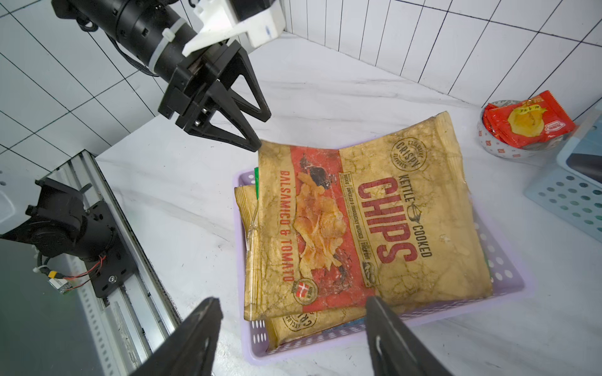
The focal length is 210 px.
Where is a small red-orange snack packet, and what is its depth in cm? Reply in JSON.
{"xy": [531, 122], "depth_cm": 36.5}
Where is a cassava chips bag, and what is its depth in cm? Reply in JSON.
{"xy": [364, 227], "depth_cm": 28.8}
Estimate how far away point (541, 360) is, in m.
0.264
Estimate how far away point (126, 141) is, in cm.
57.2
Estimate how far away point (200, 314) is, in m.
0.079
